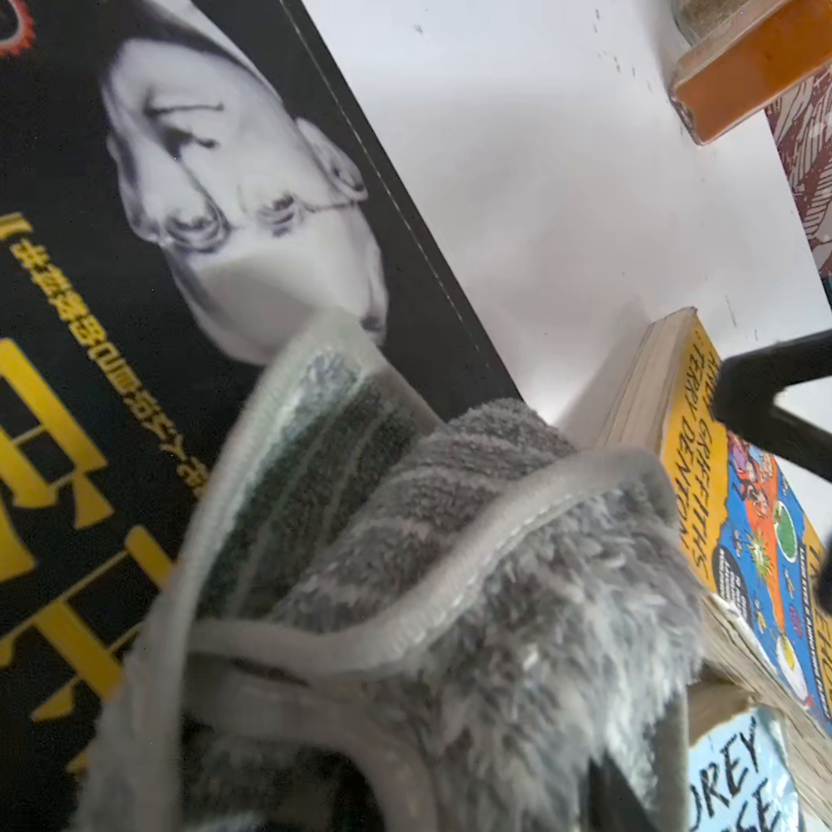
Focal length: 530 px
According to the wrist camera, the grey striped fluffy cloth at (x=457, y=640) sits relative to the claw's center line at 3.4 cm up.
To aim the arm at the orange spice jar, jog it 16.8 cm to the right and 15.0 cm up.
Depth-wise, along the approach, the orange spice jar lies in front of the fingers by 29.0 cm.
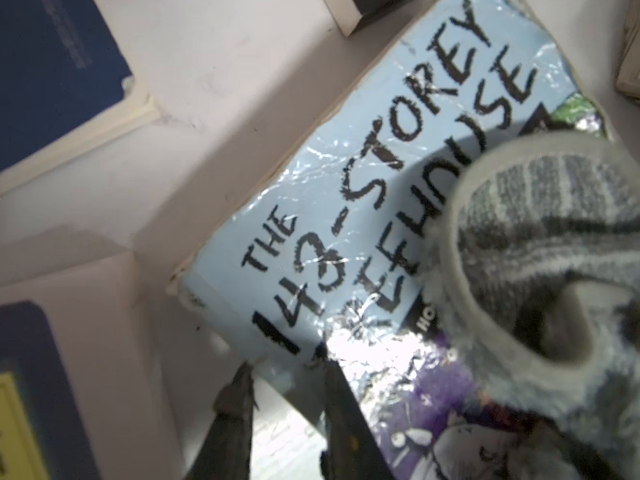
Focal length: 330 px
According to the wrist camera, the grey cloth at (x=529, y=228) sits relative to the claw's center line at 3.7 cm up.
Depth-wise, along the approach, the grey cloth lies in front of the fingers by 1.8 cm.
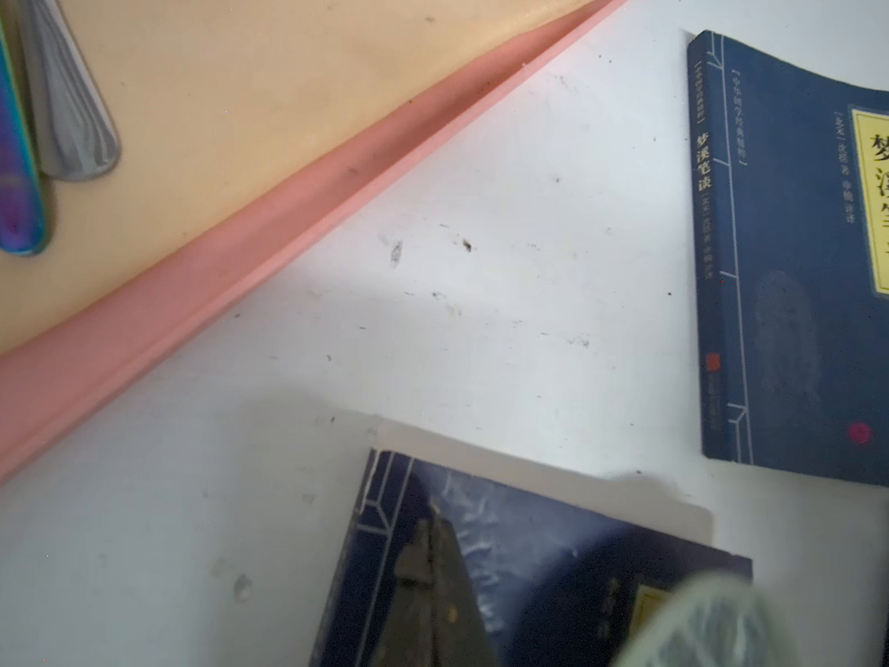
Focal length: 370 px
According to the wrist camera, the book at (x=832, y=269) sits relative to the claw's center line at 3.6 cm up.
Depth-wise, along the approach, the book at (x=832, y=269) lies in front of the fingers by 9.2 cm.
